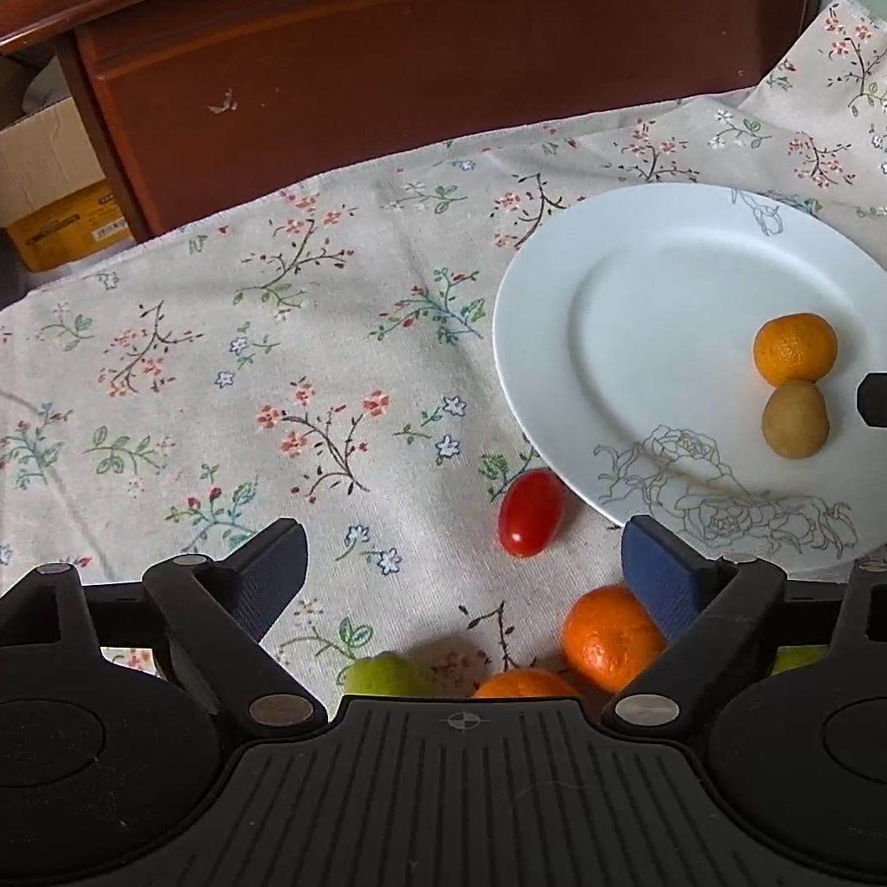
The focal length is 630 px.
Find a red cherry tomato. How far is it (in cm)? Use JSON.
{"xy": [536, 499], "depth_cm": 20.0}
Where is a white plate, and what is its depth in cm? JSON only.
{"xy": [633, 307], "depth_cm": 26.5}
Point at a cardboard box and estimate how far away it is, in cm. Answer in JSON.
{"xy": [38, 178], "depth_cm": 36.2}
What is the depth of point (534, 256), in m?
0.274
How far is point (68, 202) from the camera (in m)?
0.401
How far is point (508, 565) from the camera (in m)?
0.202
